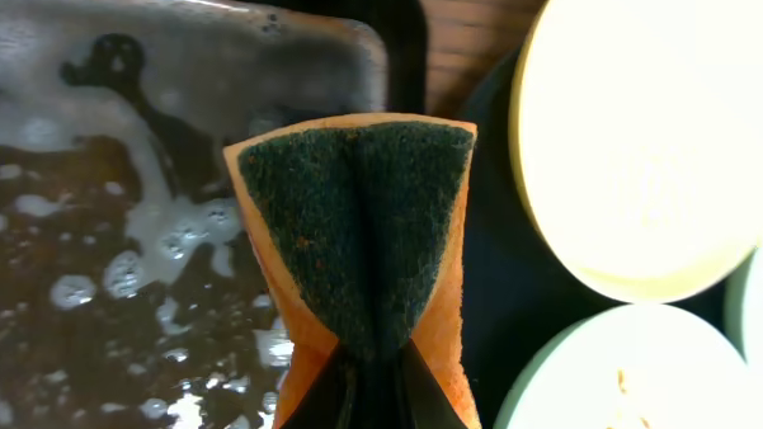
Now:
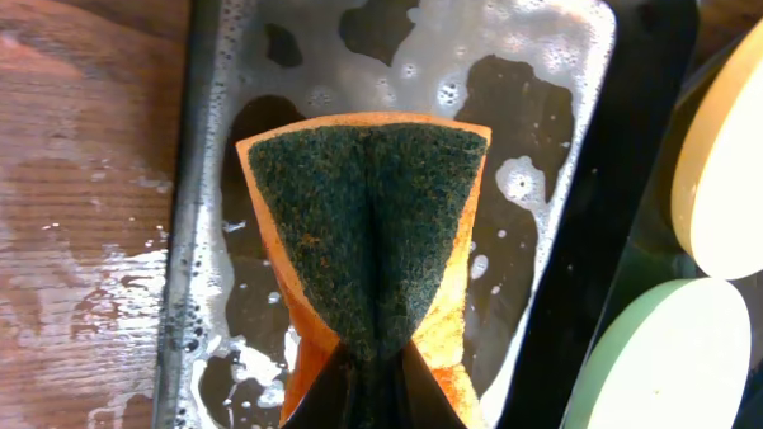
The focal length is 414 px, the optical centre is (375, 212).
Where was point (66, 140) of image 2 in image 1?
out of view
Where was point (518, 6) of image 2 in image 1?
[261, 42]
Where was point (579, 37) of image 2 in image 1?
[347, 60]
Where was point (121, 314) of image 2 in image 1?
out of view
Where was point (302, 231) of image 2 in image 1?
moved
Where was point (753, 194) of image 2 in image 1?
[661, 196]
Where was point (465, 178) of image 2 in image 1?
moved
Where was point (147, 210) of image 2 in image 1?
out of view
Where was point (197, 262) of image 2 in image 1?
out of view
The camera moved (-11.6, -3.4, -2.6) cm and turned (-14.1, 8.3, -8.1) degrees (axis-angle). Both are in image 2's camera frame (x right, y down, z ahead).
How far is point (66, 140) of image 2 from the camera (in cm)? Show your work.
Same point in image 1: out of view, so can't triangulate
Estimated depth ≈ 13.0 cm
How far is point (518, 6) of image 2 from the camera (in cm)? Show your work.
Same point in image 1: (261, 42)
Lens distortion: small
Corrected for the turn = (261, 42) rotated by (14.1, -8.3, 8.1) degrees = (208, -131)
Shift in x = 208 − 518 = -310 px
Pixels from centre = 208 − 375 = -167 px
Depth = (focal length × move right − pixels from centre × move ahead) / shift = (414 × (-11.6) − (-167) × (-2.6)) / (-310) = (-4802.4 − 434.2) / (-310) = -5236.6 / (-310) = 16.9 cm
